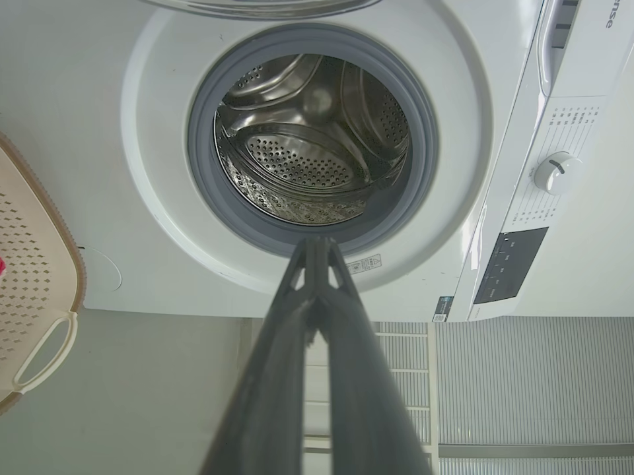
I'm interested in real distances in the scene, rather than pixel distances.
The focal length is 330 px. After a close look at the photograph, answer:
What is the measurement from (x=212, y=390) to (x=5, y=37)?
1.349 m

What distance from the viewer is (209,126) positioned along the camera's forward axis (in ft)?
1.436

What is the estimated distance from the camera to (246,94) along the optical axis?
0.749 m

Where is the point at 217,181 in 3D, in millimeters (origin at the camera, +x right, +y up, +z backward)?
(-151, 85, -492)

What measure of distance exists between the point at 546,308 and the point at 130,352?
973 millimetres

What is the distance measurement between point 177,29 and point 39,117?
0.747 feet

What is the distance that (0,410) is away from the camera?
0.349 m

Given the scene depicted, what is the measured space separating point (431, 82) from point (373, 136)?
39.7 centimetres

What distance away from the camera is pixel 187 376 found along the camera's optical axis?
3.808ft

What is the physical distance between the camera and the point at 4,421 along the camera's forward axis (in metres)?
0.502

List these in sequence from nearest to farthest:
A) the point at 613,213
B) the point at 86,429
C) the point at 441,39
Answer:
the point at 441,39, the point at 613,213, the point at 86,429

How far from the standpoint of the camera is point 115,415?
2.551 ft

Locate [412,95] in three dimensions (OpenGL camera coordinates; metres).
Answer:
(0.119, 0.178, -0.398)

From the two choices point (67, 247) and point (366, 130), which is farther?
point (366, 130)

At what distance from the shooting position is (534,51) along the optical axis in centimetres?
34.5

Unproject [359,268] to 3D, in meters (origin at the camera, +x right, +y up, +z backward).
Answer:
(0.072, -0.054, -0.558)

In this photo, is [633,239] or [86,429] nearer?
[633,239]

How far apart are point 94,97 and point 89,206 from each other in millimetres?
174

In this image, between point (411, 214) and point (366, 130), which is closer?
point (411, 214)

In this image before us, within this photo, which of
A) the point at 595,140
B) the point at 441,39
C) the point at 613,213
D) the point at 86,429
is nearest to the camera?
the point at 441,39

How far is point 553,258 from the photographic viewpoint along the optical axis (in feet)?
1.811

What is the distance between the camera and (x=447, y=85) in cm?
38.4

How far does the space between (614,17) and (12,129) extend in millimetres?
758
